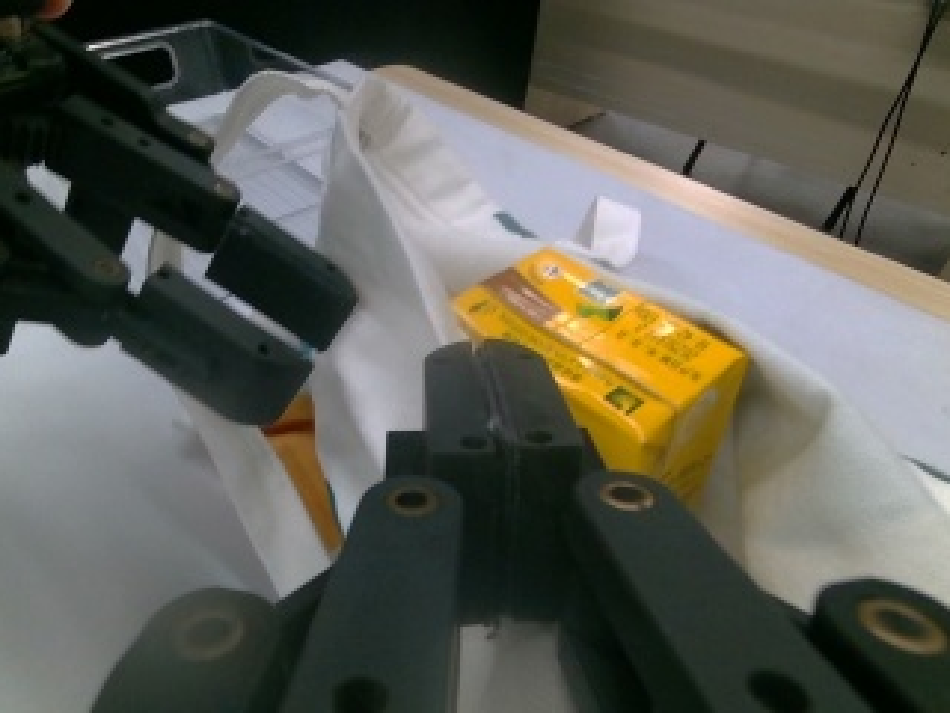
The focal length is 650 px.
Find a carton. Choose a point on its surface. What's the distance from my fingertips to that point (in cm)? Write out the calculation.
Where the fingertips would meet: at (471, 393), depth ≈ 11.2 cm
Carton: at (624, 369), depth ≈ 14.5 cm
Forward = object depth − fingertip depth = 14.5 − 11.2 = 3.3 cm
Right of the fingertips ≈ 3.7 cm
Down from the fingertips ≈ -0.3 cm
Straight-line distance = √(forward² + right² + down²) = √(3.3² + 3.7² + (-0.3)²) = 5.0 cm
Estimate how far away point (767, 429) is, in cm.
16.2
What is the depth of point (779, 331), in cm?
32.7
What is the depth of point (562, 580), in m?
0.077
